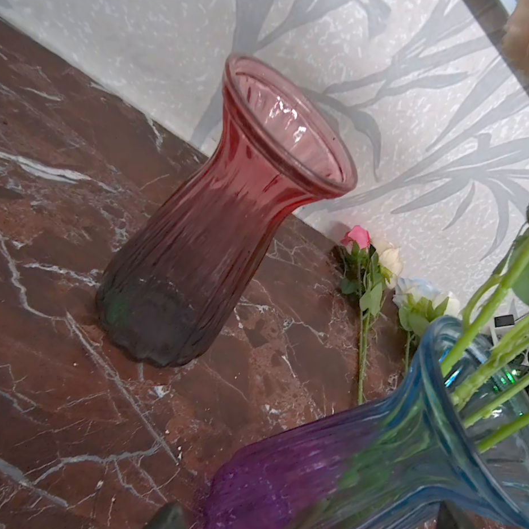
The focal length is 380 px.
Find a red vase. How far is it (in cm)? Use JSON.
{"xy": [176, 277], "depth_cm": 26.7}
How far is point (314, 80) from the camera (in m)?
0.537
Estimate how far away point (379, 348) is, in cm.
59.0
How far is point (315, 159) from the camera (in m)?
0.268
